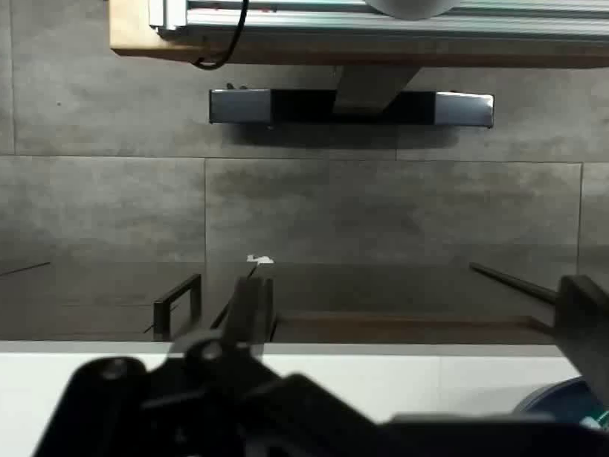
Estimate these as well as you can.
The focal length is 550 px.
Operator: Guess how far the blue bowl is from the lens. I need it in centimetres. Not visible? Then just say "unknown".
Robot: around 41 centimeters
